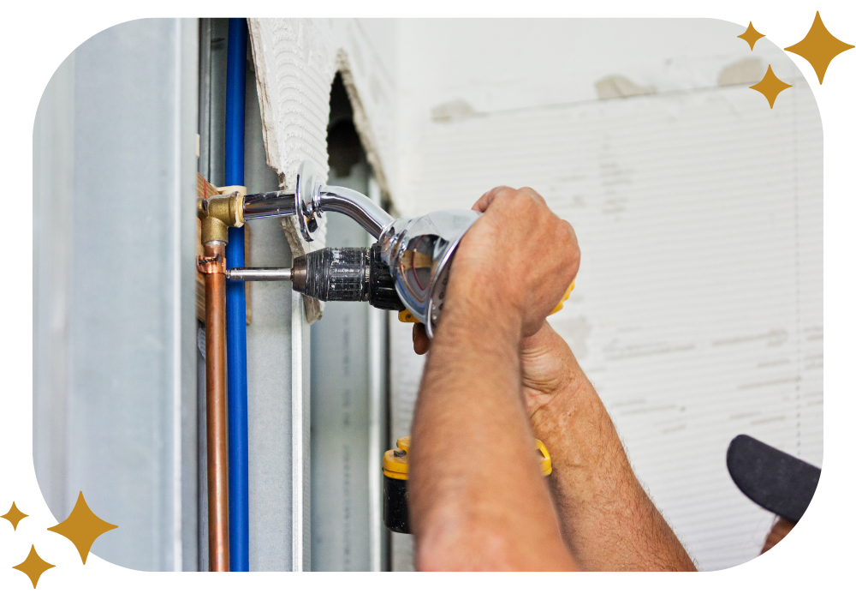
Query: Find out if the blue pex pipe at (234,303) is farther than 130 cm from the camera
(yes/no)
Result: No
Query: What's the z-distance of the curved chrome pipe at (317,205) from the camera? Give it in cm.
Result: 63.9
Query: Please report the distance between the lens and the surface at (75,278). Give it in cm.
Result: 50.9
